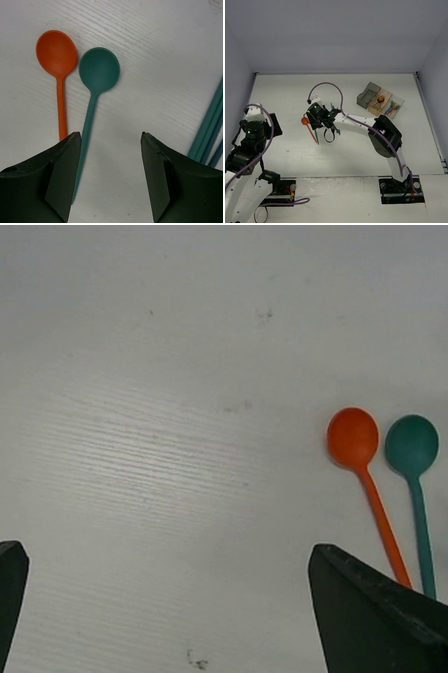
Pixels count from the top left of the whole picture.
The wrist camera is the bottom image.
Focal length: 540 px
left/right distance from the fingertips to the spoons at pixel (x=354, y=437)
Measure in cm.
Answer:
Right by 12.6cm
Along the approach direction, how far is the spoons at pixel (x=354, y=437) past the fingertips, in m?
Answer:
0.195m
